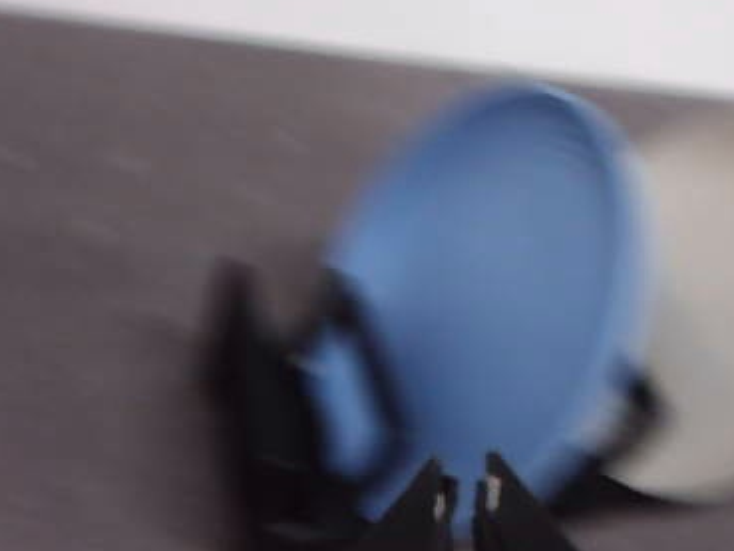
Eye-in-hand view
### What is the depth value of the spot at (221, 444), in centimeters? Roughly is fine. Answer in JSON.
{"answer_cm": 44}

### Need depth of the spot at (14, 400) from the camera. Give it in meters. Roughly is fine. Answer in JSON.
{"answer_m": 0.44}

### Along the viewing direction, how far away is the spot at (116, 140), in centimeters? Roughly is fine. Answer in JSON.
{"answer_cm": 62}

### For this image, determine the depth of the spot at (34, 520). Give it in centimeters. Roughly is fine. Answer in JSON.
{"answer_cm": 39}

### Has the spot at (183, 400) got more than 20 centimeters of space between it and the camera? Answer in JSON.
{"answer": true}

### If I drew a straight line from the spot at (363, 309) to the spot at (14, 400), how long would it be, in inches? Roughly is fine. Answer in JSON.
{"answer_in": 6}

